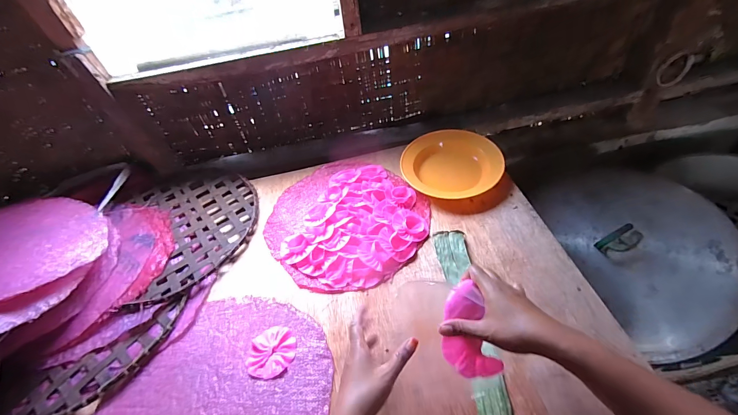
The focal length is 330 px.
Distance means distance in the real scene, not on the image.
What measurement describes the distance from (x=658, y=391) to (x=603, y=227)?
1.721 ft

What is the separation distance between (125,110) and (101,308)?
0.437m

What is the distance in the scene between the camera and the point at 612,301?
0.713 meters

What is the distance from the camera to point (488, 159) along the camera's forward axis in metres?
0.745

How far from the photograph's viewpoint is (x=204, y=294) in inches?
24.31

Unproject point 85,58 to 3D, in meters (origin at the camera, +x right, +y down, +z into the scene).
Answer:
(-0.571, -0.300, 0.671)

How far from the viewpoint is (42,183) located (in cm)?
94.3

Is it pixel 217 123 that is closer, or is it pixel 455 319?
pixel 455 319

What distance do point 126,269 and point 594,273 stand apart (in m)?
0.964

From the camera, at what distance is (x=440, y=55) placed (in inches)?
33.73

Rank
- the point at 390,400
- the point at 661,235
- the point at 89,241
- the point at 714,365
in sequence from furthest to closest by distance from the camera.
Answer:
the point at 714,365, the point at 661,235, the point at 89,241, the point at 390,400

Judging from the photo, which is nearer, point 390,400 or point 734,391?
point 390,400

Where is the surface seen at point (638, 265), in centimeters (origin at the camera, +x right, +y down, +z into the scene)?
(55.3, 12.0, 68.4)

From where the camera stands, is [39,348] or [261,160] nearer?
[39,348]

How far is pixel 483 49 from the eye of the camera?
0.857 m

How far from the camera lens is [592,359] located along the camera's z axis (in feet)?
1.092

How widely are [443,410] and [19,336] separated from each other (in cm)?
67.5

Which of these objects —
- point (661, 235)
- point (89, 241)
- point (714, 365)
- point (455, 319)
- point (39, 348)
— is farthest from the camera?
point (714, 365)

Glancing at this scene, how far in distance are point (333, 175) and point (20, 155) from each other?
86.6 cm

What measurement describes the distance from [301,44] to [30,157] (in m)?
0.822

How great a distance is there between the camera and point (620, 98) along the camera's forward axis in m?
0.996

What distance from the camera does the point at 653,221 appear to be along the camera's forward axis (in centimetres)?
70.6

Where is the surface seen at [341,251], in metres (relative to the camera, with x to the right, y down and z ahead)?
(-0.053, 0.085, 0.641)
